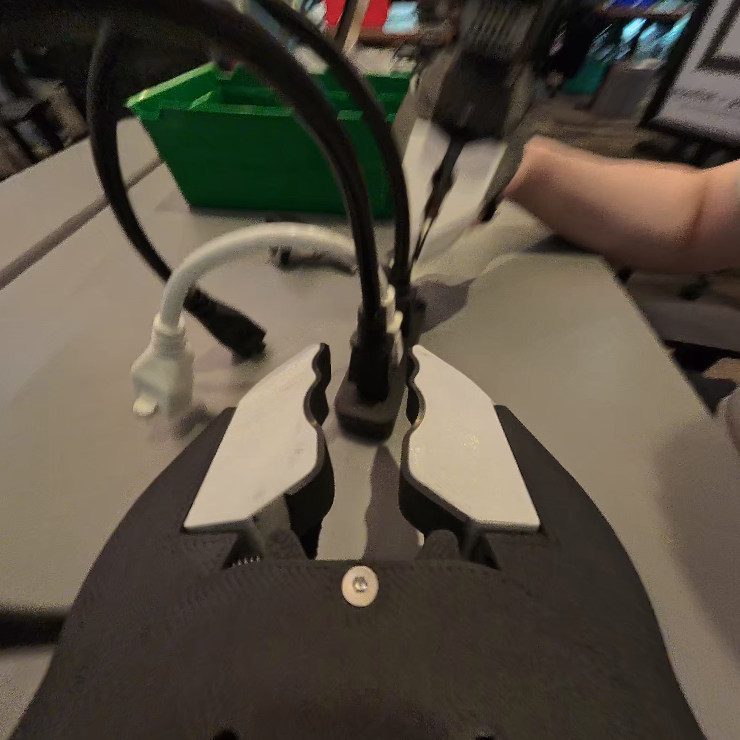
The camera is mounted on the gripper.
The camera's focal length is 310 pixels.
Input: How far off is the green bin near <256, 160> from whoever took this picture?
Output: roughly 33.1 cm
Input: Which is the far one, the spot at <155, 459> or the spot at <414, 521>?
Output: the spot at <155, 459>
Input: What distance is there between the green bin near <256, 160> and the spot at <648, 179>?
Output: roughly 39.3 cm
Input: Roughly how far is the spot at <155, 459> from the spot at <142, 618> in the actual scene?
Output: roughly 16.8 cm
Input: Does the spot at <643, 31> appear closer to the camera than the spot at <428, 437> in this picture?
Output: nope
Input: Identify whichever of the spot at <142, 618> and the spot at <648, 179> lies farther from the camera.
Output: the spot at <648, 179>
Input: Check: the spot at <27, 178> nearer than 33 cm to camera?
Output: nope
